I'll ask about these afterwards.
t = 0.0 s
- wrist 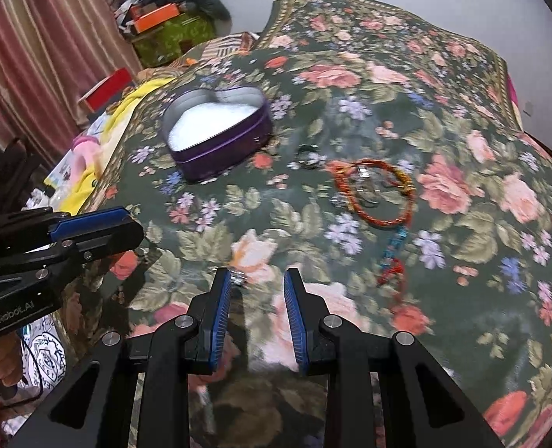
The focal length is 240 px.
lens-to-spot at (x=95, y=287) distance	0.139 m
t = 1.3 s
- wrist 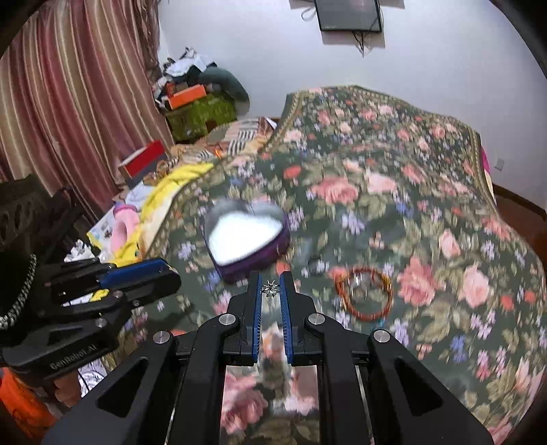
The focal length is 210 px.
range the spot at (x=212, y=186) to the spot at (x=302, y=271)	0.211 m
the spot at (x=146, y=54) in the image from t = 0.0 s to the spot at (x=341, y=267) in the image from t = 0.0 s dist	1.810 m
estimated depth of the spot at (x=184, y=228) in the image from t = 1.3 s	0.291 m
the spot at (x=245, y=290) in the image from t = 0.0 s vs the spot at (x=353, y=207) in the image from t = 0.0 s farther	the spot at (x=353, y=207) in the image from t = 0.0 s
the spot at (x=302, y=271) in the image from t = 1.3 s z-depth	0.222 m
